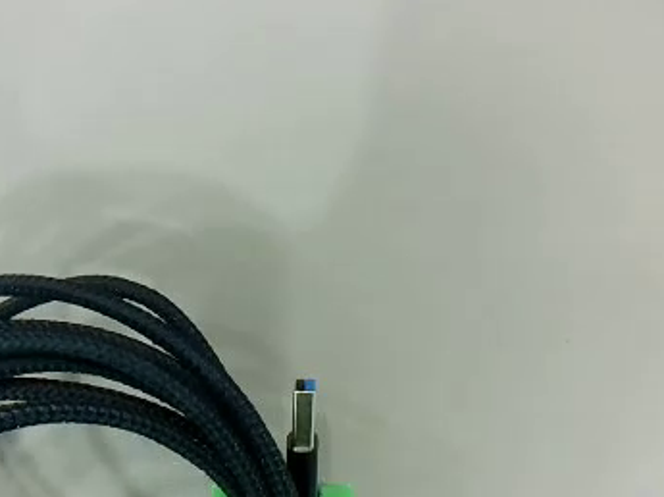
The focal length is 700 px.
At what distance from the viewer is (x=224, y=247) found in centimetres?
16.2

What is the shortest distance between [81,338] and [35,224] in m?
0.060

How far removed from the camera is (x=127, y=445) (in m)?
0.172

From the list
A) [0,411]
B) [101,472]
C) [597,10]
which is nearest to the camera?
[0,411]

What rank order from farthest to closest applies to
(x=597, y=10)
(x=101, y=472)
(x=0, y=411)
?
(x=101, y=472), (x=597, y=10), (x=0, y=411)

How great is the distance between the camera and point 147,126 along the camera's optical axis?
0.157 m

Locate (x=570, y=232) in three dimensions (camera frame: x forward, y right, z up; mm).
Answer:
(160, 57, 5)

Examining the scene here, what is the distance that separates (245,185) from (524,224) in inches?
2.59

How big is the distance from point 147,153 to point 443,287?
77 millimetres

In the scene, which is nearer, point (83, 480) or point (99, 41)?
point (99, 41)

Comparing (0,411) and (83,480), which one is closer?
(0,411)

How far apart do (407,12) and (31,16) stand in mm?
89

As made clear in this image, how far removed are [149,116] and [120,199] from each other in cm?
2.1

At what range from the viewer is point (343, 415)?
169 millimetres

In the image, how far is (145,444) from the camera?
171 millimetres

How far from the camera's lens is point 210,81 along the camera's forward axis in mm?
156

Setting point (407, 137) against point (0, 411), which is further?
point (407, 137)

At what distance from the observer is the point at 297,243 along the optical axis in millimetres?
162

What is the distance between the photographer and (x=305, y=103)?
156mm

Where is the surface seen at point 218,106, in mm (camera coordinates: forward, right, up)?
(157, -26, 33)

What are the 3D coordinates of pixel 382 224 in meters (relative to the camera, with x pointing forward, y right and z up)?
(0.161, 0.012, 0.006)

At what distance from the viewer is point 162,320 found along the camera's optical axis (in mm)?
125

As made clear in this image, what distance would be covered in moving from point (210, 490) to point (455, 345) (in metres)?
0.074
